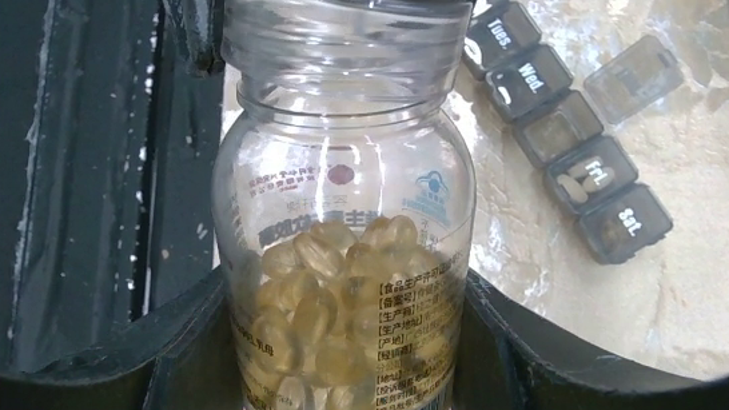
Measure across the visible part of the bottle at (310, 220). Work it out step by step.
True span ≈ 5.0 cm
Opposite edges: (214, 214), (471, 231)
Apparent span = √((471 − 214)² + (231 − 214)²) = 258 px
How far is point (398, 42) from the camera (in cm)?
7.7
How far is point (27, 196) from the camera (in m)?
0.282
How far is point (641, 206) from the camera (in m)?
0.254
